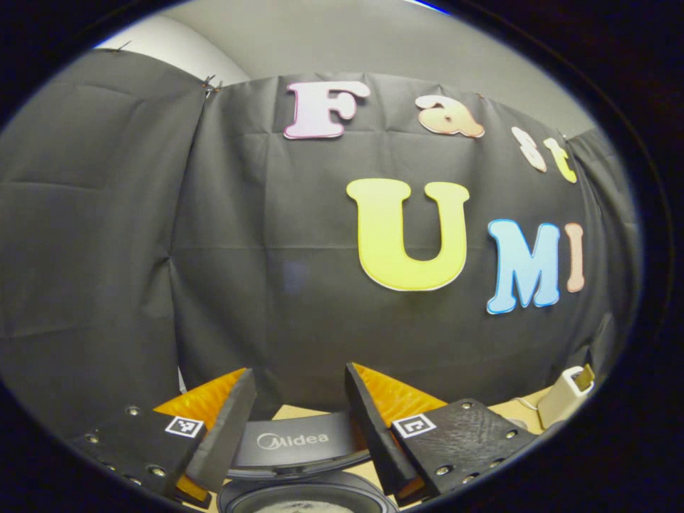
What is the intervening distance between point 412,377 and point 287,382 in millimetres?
370

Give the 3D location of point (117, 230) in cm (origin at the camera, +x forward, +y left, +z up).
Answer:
(36.6, 56.8, 8.1)

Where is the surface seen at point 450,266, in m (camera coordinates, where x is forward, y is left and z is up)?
(0.557, -0.292, -0.028)

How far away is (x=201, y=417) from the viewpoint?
0.067 metres

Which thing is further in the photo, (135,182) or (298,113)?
(298,113)

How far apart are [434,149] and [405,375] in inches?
30.45

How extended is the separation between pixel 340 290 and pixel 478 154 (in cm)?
68.4

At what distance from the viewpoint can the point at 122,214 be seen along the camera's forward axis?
0.378 meters

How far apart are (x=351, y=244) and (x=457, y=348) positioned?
471 mm

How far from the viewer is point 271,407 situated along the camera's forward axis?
22.12 inches

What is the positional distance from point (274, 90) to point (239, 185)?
0.507 meters

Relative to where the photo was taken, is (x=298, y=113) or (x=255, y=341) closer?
(x=255, y=341)

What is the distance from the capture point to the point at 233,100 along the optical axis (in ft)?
2.093

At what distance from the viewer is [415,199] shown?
23.14 inches

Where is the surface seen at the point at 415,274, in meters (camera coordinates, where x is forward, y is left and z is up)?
(0.560, -0.188, -0.052)

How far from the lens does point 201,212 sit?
567 millimetres

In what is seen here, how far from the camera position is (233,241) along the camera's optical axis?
0.566 metres

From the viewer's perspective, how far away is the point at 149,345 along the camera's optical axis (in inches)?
16.54

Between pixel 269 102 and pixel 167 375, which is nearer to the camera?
pixel 167 375

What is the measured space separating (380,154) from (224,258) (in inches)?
22.14

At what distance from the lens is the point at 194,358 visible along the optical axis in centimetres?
54.1
